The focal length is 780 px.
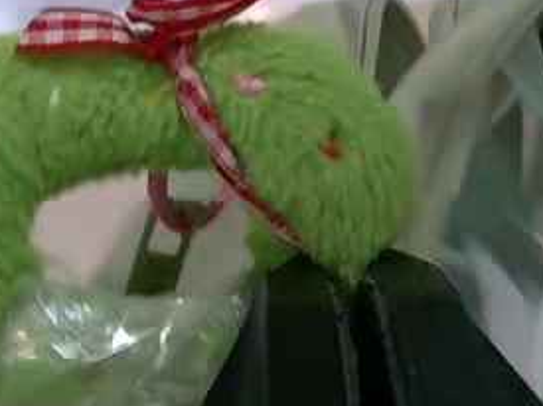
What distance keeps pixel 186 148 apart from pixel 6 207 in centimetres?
2.3

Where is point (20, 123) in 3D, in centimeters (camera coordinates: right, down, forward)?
(-2.9, -0.9, 9.2)

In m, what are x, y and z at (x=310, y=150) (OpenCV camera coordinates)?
(0.005, -0.006, 0.090)

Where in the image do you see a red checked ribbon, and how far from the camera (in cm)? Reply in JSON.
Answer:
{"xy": [155, 26], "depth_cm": 9.8}

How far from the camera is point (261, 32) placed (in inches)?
3.80

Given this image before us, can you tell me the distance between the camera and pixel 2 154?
3.62 inches

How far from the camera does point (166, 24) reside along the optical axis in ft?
0.32

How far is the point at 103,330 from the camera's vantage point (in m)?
0.10

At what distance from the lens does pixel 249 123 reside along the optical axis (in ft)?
0.30

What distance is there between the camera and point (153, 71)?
0.10 m

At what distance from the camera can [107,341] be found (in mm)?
96

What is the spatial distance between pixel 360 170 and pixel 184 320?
29 millimetres

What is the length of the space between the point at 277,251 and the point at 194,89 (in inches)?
0.84

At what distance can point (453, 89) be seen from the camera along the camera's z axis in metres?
0.12
